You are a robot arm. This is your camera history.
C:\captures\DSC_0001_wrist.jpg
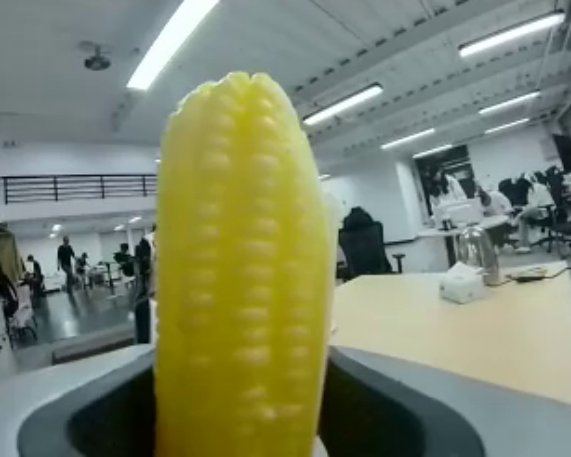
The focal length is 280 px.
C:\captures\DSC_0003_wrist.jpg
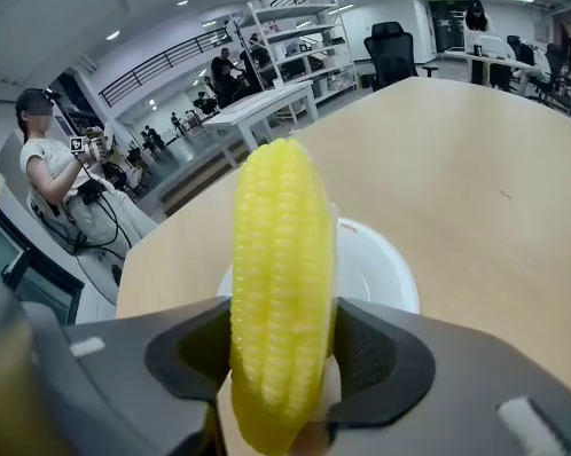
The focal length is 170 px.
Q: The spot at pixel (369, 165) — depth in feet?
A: 0.7 feet
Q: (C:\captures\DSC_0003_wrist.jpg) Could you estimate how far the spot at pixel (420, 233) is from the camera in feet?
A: 0.4 feet
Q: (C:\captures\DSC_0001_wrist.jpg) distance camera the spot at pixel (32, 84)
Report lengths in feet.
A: 6.1 feet
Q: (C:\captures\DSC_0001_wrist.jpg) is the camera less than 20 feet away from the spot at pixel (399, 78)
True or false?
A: true
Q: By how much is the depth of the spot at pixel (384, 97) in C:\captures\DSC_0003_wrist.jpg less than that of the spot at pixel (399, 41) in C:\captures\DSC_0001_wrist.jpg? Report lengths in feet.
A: 7.4 feet
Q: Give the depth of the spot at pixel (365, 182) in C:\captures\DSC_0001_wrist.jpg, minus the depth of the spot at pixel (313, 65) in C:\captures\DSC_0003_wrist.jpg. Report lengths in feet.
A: 9.0 feet
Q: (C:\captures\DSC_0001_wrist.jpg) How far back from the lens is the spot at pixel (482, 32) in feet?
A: 8.6 feet
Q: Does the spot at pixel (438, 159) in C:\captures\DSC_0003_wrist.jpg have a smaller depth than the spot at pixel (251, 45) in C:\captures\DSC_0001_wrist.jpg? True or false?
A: true
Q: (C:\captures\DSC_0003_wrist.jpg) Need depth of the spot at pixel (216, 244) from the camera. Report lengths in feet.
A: 0.7 feet
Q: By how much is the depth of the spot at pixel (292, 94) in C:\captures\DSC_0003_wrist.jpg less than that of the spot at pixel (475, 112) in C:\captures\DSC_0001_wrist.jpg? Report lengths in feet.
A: 12.3 feet
